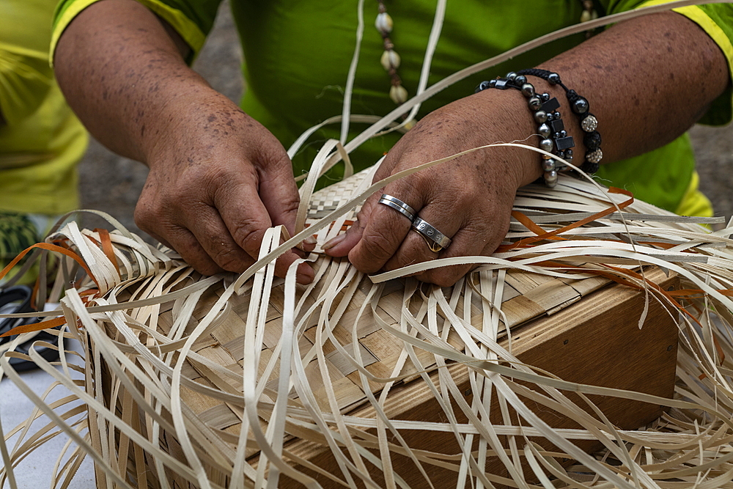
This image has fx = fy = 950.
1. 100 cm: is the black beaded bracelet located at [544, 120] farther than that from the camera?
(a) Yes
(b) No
b
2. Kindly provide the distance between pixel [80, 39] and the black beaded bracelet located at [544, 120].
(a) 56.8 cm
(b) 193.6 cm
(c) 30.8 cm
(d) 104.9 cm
c
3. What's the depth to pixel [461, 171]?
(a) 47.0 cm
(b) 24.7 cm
a
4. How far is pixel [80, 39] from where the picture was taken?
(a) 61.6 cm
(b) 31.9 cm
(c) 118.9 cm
a
